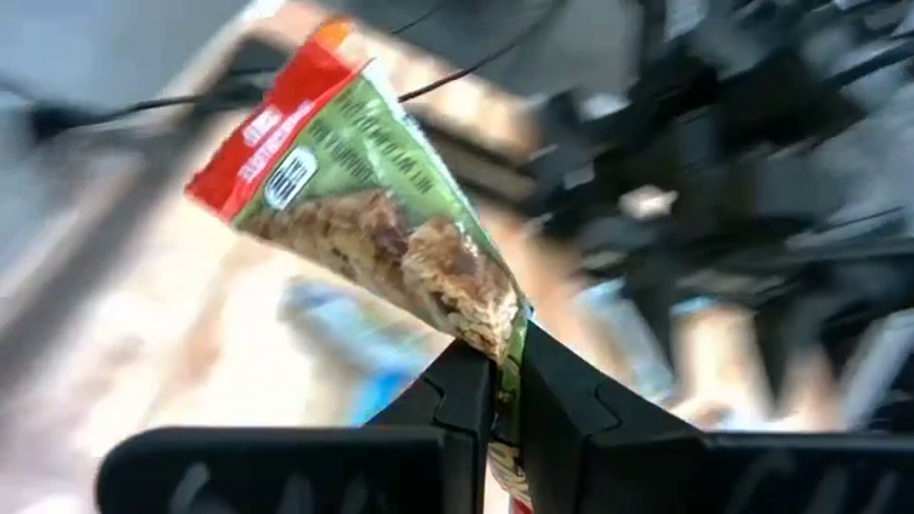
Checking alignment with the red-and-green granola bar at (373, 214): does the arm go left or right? Left.
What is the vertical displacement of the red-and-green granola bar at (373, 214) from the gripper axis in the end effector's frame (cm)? Up by 3.3 cm.
